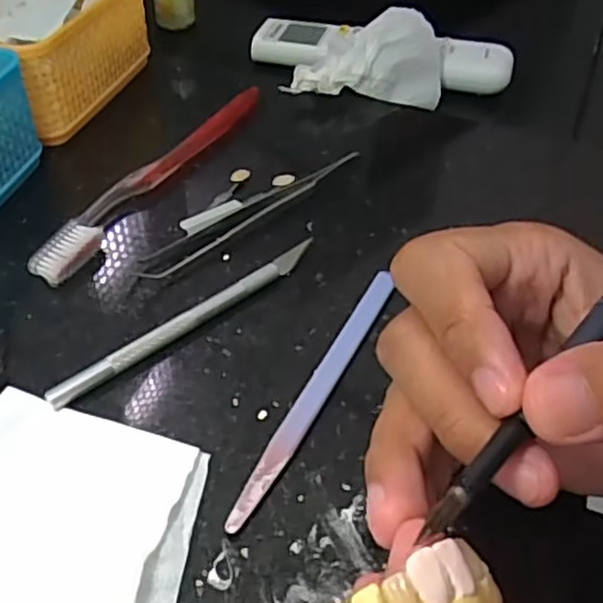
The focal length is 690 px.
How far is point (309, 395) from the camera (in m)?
0.267
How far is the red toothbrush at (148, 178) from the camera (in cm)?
37.4
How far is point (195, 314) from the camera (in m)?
0.292
